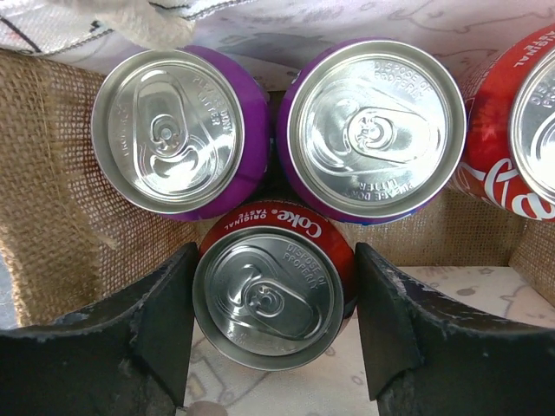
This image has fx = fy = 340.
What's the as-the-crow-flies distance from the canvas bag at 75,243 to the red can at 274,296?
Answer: 6.7 centimeters
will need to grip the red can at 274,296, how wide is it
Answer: 5.7 centimeters
